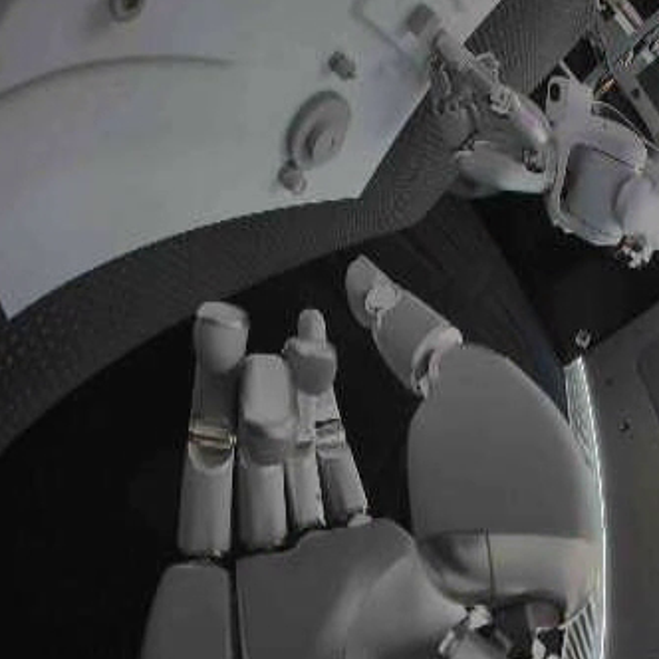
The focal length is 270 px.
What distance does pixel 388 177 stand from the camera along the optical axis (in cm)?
40.7

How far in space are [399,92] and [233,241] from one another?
0.214m

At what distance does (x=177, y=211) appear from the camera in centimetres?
18.1

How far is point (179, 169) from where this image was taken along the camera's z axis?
0.157m

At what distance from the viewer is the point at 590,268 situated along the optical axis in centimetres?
202.8

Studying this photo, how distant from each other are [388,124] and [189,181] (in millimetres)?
225

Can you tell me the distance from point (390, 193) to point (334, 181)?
0.654 ft

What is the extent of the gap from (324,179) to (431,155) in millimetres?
280

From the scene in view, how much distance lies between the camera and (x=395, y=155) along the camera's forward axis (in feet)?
1.201

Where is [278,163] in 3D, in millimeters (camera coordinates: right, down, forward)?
(-47, -117, 223)

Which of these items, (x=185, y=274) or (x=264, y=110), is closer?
(x=264, y=110)

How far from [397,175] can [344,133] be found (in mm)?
240

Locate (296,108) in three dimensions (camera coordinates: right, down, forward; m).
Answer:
(-0.029, -0.138, 0.186)

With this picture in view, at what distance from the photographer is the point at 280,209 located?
286 millimetres

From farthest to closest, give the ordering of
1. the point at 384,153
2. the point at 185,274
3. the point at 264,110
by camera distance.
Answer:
the point at 384,153, the point at 185,274, the point at 264,110

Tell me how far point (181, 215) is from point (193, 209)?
10 millimetres

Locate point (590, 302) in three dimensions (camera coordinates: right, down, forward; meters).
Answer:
(2.957, -0.353, 2.132)

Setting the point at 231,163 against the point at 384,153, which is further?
the point at 384,153

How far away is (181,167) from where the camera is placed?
6.18 inches

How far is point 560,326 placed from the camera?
244.4 cm

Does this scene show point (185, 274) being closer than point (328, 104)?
No

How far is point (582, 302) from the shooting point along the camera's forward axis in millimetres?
2198

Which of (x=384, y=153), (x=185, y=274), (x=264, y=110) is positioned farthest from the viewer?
(x=384, y=153)
